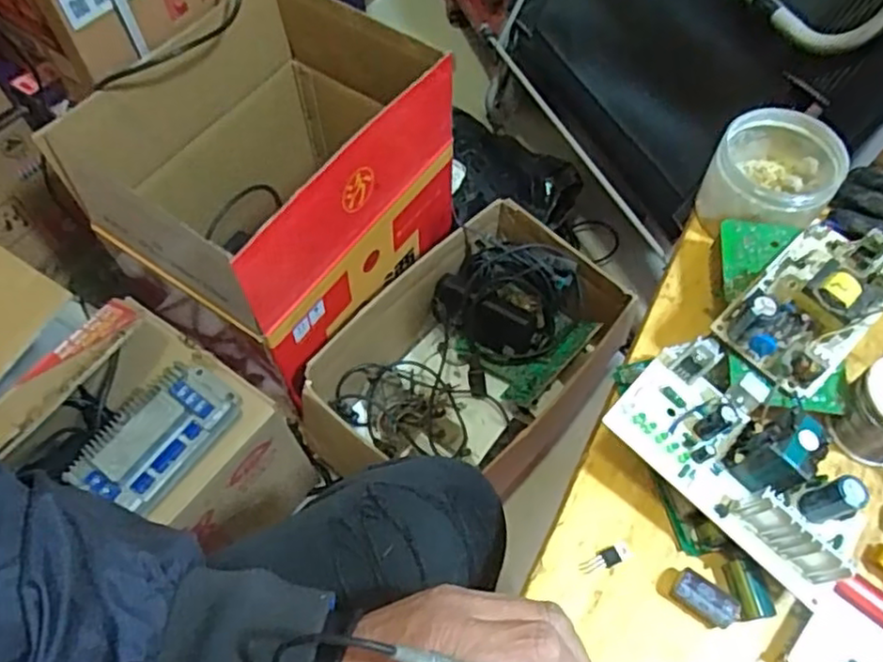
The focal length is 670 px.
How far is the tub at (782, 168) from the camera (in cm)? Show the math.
Edge pixels: (706, 170), (849, 169)
Actual size ~ 10.3 cm
Size in pixels = sqrt((849 - 706)**2 + (170 - 169)**2) = 143 px
Distance from the camera = focal length * actual size / size in pixels = 670 * 10.3 / 143 = 48.3 cm
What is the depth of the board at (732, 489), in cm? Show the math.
Edge pixels: (640, 371), (855, 565)
Actual size ~ 15.9 cm
Size in pixels = sqrt((855 - 640)**2 + (565 - 371)**2) = 290 px
Distance from the camera = focal length * actual size / size in pixels = 670 * 15.9 / 290 = 36.7 cm
